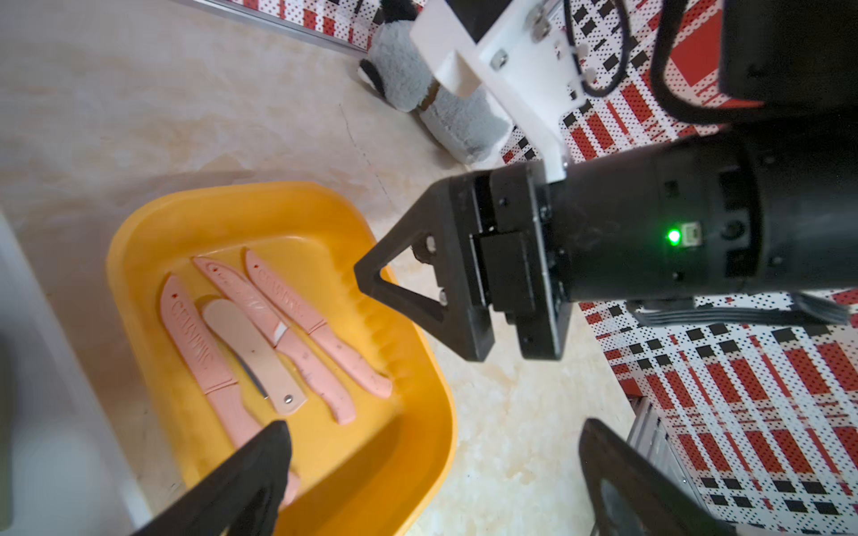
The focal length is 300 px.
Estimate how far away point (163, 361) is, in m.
0.199
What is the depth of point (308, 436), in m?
0.232
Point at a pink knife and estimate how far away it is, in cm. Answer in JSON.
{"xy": [266, 280], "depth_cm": 25.8}
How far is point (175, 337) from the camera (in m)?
0.205
